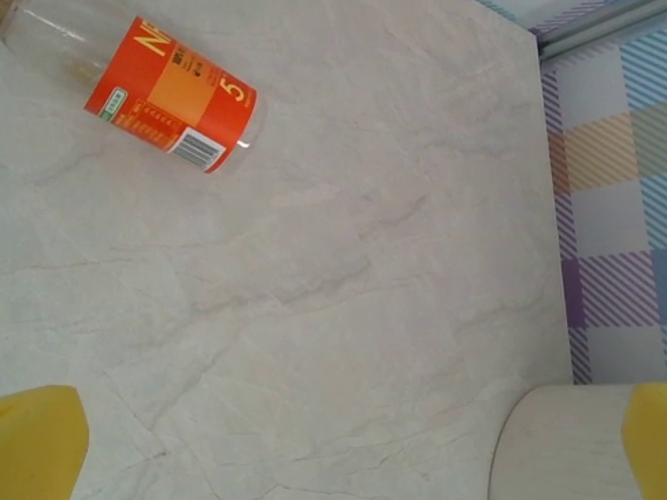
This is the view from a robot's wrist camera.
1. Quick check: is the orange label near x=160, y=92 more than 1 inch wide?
Yes.
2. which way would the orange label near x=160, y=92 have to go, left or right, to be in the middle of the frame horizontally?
right
